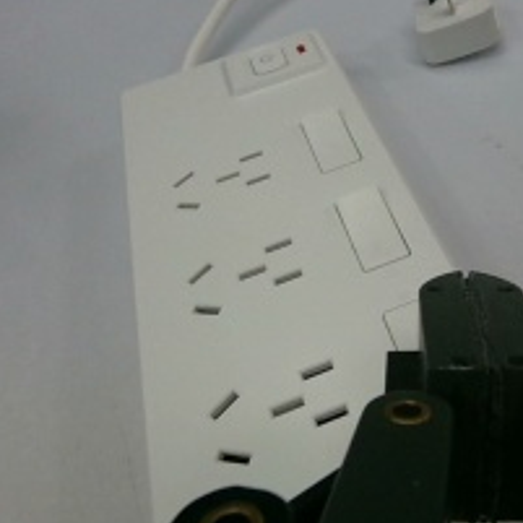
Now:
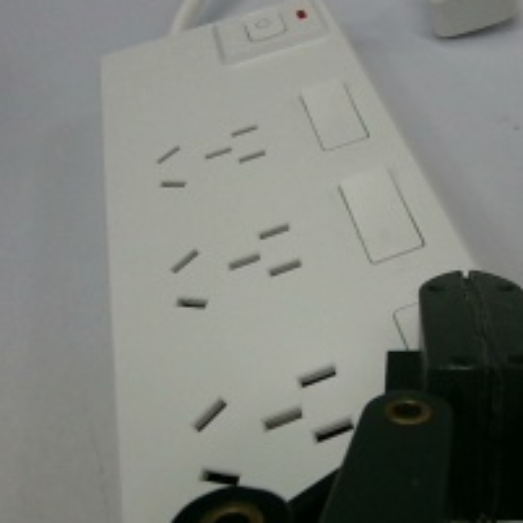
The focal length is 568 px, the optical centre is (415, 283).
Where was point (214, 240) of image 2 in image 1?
[225, 255]
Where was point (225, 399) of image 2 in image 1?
[237, 392]
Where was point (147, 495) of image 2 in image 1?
[171, 474]
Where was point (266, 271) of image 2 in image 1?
[272, 281]
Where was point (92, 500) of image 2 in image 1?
[122, 487]
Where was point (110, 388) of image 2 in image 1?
[135, 390]
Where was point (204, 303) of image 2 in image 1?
[217, 309]
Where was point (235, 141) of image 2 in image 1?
[243, 166]
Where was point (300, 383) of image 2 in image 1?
[302, 377]
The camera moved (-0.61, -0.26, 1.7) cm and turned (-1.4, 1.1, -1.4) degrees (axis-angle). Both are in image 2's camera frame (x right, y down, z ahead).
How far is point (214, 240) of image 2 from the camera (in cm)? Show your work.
Same point in image 1: (225, 255)
Lens distortion: small
Corrected for the turn = (225, 255) rotated by (1.4, -1.1, 1.4) degrees = (213, 236)
Parallax in y = 236 − 240 = -4 px, too small to triangulate
Depth ≈ 14.3 cm
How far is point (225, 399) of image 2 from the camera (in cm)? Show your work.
Same point in image 1: (237, 392)
Lens distortion: small
Corrected for the turn = (237, 392) rotated by (1.4, -1.1, 1.4) degrees = (223, 374)
Parallax in y = 374 − 399 = -25 px
Pixels from centre = 374 − 283 = 91 px
Depth = (focal length × move down − pixels from centre × move ahead) / parallax = (568 × (-0.26) − 91 × 1.7) / (-25) = (-147.68 − 154.7) / (-25) = -302.38 / (-25) = 12.1 cm
